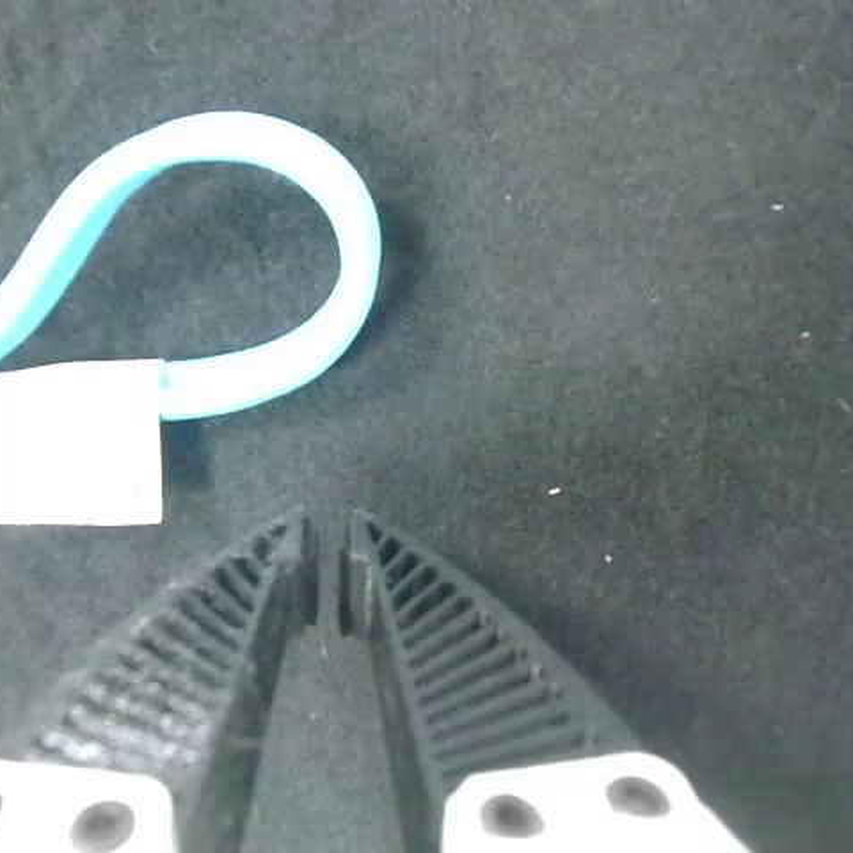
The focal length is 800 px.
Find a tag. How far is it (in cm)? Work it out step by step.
Position in the image: (75, 443)
Opposite edges: (72, 363), (72, 525)
Size in pixels = 525 - 363 = 162 px
Actual size ≈ 2.7 cm
Distance from the camera = focal length * actual size / size in pixels = 800 * 2.7 / 162 = 13.3 cm
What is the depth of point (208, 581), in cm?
10.7
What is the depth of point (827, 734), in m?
0.129
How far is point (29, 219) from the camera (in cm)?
14.6
